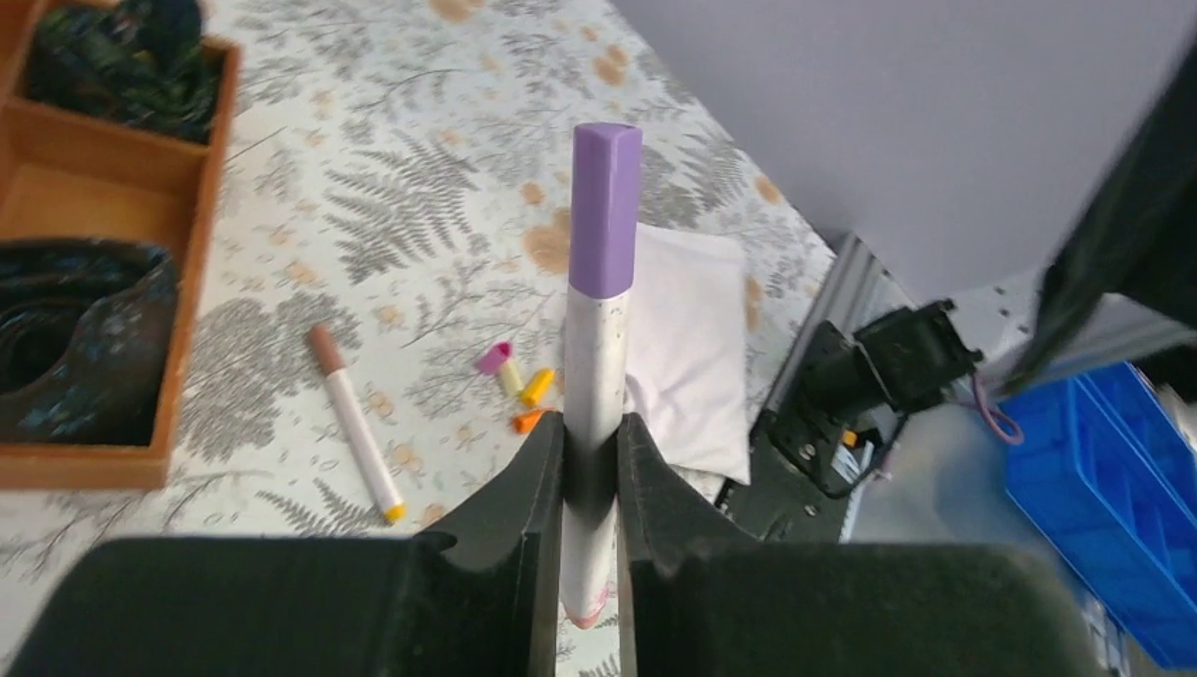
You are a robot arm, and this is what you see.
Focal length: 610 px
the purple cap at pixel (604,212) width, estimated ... 12 mm
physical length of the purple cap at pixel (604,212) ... 31 mm
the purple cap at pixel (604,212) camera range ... 107 mm
